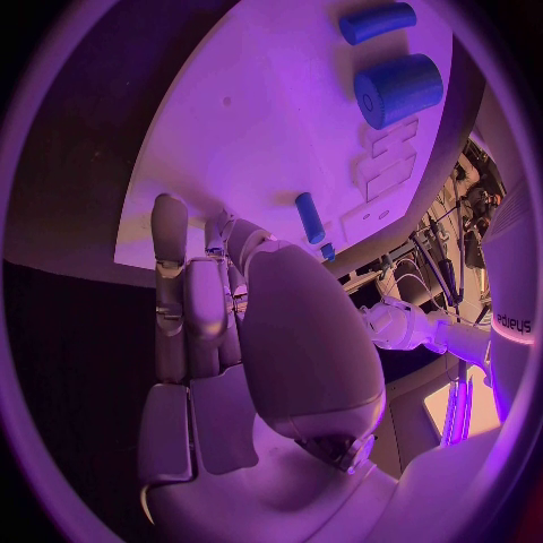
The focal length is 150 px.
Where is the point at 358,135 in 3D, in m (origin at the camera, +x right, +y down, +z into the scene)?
(0.078, -0.094, 0.097)

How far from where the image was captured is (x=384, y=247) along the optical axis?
475mm

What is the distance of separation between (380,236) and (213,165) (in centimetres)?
44.8

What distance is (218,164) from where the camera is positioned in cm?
9.8

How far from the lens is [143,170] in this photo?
75mm

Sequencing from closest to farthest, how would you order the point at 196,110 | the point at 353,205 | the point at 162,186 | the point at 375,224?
the point at 196,110 < the point at 162,186 < the point at 353,205 < the point at 375,224

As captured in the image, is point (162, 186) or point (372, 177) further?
point (372, 177)

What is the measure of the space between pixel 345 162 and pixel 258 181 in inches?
3.41

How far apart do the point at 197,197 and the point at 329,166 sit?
122mm

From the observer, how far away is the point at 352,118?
8.4cm

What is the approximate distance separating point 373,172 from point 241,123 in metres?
0.127

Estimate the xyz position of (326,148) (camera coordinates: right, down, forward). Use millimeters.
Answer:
(50, -83, 107)

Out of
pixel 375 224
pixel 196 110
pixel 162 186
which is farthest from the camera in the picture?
pixel 375 224

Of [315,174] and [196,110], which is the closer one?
[196,110]

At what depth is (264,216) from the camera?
0.164 metres

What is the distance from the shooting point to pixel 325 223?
210mm

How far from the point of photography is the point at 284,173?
122 millimetres

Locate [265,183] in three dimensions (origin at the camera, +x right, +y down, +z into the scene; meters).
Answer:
(-0.002, -0.062, 0.126)

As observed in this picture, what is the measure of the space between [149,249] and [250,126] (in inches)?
5.73

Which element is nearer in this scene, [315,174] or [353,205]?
[315,174]

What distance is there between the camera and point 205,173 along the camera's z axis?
0.329ft

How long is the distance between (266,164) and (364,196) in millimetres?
117

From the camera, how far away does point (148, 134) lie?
0.197 ft
